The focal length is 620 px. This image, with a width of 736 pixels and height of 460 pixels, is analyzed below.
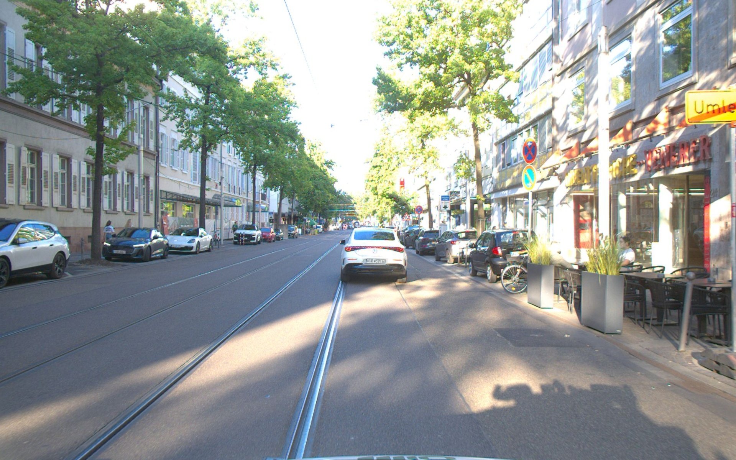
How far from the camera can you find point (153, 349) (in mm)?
7432

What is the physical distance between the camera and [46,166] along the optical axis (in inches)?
1117

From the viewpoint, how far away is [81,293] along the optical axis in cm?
1364

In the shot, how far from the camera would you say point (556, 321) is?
10323 millimetres

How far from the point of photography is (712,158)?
1514cm

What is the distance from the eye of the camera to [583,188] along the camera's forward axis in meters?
24.0

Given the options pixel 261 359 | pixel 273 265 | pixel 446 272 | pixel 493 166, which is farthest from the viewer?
pixel 493 166

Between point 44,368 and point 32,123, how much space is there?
24366 mm

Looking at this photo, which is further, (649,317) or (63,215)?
(63,215)

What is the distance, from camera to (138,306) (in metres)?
11.4

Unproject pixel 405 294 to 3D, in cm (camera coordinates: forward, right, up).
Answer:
(1400, 71, -148)

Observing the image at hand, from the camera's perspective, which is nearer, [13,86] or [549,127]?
[13,86]

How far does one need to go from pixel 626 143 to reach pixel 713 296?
927 cm

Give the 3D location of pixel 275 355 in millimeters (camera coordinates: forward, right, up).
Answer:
(7202, -1143, -1431)

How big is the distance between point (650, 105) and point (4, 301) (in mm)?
17414

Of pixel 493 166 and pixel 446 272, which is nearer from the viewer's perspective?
pixel 446 272

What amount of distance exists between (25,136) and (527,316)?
24226mm

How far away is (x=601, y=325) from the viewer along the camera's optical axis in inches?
361

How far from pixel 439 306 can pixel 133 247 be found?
18567 mm

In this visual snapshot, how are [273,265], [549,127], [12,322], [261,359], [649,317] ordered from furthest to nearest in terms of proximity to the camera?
[549,127], [273,265], [649,317], [12,322], [261,359]

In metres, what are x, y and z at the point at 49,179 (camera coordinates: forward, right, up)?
(28.67, -15.05, 2.08)

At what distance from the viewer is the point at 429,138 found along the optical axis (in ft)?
133

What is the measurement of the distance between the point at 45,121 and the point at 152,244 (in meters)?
7.35
